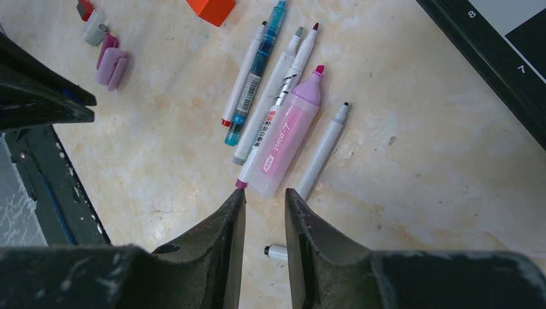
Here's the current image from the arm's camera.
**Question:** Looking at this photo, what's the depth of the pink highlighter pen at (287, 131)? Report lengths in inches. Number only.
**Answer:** 7.6

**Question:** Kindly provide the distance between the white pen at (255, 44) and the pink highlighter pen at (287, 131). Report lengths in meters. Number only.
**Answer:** 0.075

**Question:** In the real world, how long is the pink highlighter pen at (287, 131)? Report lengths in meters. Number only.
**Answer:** 0.100

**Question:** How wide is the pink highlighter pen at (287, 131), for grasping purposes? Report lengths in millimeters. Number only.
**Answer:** 26

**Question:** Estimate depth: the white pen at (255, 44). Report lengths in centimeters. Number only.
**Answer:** 21.3

